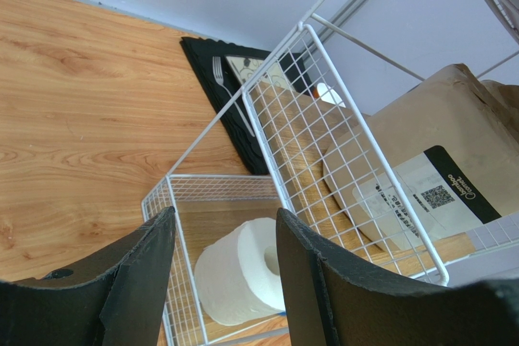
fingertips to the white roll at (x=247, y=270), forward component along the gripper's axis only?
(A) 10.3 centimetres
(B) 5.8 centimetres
(B)
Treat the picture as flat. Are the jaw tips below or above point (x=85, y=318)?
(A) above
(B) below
(A)
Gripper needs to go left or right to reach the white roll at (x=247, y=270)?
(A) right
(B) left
(A)
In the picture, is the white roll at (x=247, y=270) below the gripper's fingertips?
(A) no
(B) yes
(B)
